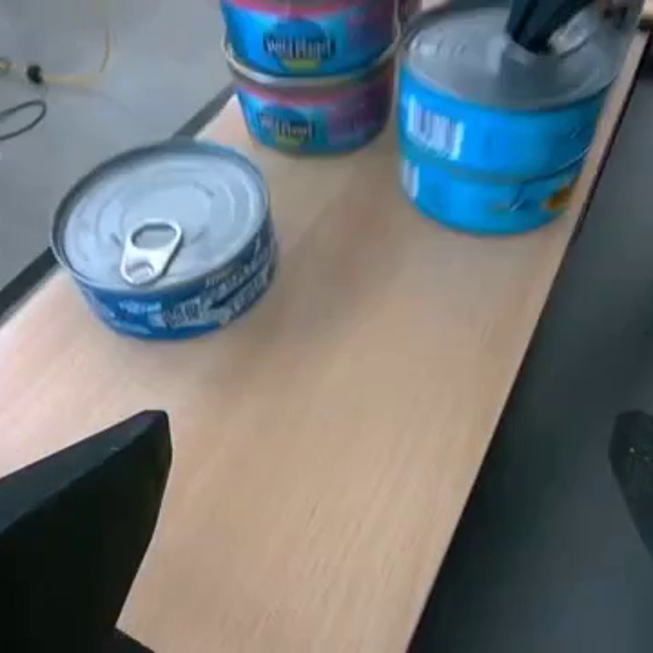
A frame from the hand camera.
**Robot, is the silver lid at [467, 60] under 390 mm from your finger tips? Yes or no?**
Yes

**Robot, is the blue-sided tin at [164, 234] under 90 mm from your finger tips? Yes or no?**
No

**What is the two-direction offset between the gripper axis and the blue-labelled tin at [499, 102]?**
47 mm right; 61 mm up

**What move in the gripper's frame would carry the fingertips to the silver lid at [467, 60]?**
39 mm right; 77 mm up; 154 mm forward

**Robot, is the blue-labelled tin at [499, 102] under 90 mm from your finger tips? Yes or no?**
No

